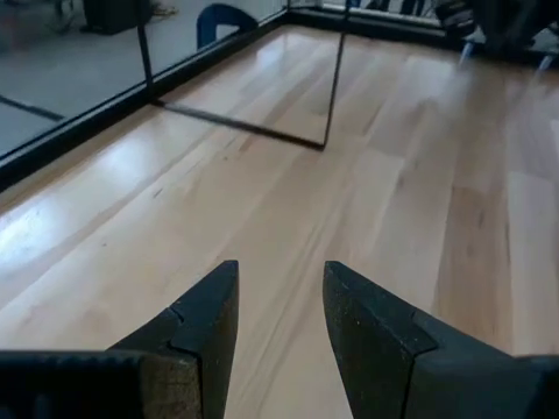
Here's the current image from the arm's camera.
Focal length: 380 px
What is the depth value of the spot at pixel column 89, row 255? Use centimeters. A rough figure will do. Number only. 24
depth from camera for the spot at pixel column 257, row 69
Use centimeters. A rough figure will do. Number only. 52
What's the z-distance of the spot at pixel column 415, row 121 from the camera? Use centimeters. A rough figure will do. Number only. 43
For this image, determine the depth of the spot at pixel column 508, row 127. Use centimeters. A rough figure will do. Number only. 43
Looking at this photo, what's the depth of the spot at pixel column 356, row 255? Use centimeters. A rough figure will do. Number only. 26
